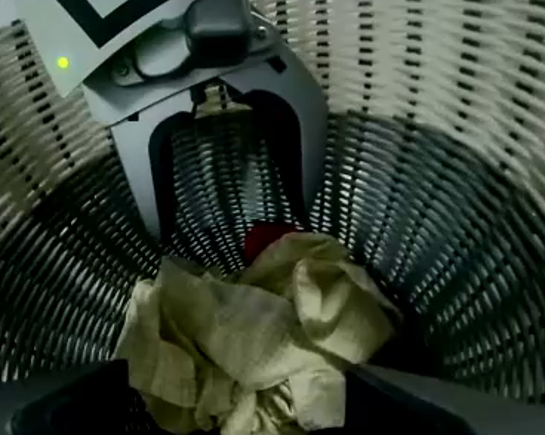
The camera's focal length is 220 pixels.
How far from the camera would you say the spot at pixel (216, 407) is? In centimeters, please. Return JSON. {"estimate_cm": 15}
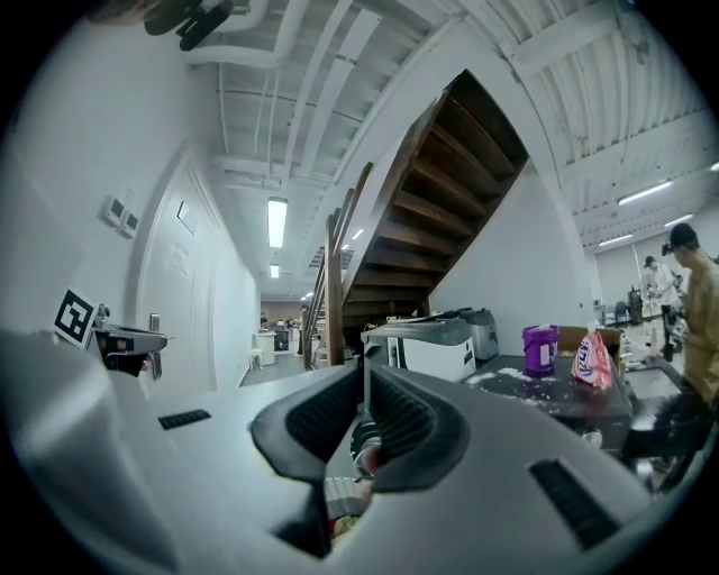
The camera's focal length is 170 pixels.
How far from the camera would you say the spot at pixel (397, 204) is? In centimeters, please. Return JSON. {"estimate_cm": 116}
